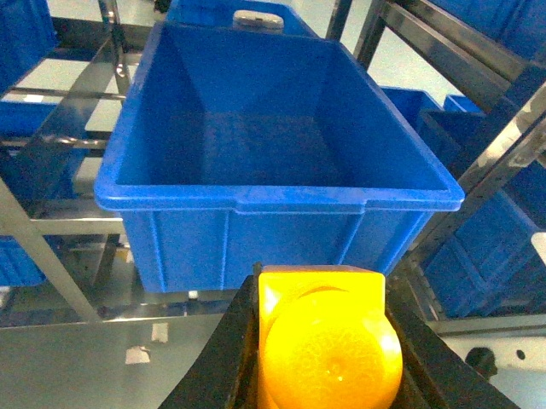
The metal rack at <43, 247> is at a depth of 21.0 inches.
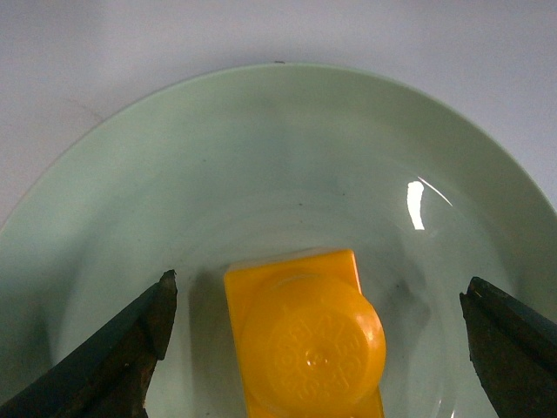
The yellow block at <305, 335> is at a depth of 2.9 inches.
